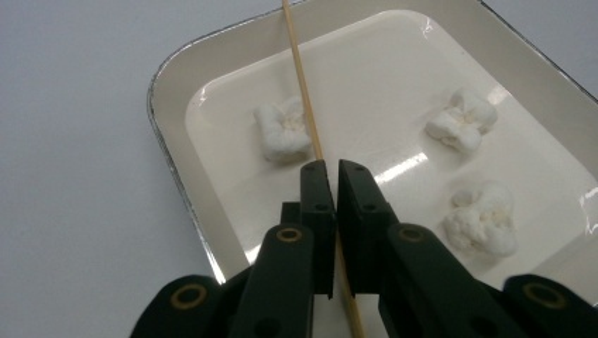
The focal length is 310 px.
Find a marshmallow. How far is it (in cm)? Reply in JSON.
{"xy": [281, 133], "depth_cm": 11.2}
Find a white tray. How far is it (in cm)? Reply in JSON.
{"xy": [169, 148], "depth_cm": 10.5}
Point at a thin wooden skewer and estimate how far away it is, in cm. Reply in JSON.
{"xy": [303, 85], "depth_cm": 13.5}
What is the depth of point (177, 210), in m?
0.115
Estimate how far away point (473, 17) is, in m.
0.141
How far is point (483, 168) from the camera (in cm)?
12.2
